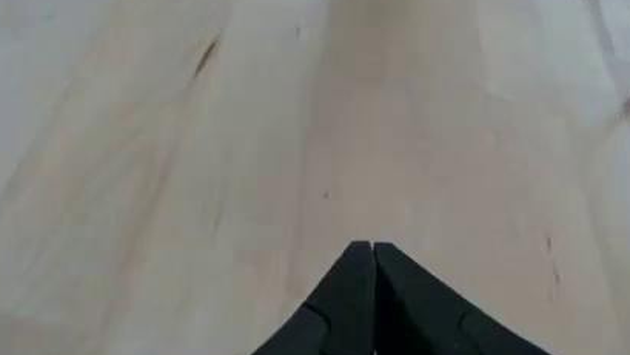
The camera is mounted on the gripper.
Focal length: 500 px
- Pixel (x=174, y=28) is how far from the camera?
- 22.4 centimetres
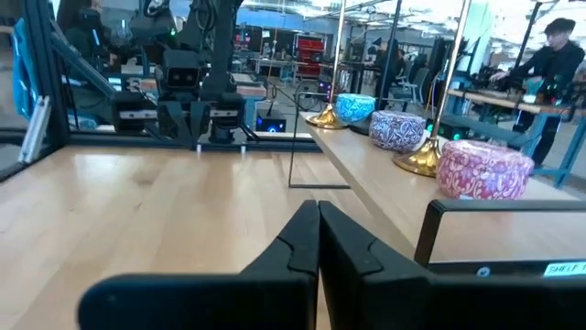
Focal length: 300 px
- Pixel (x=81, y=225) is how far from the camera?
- 39.7 centimetres
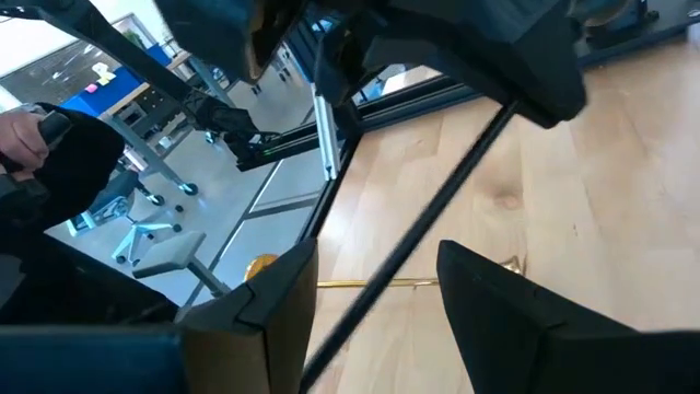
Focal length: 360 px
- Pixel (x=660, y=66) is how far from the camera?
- 34.9 centimetres
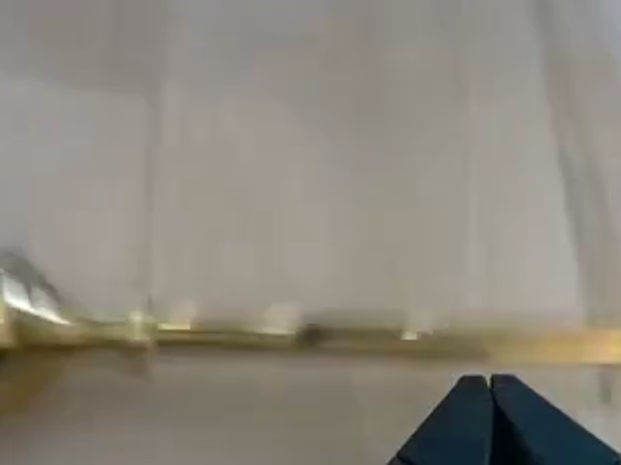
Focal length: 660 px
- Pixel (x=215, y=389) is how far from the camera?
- 11.6 centimetres
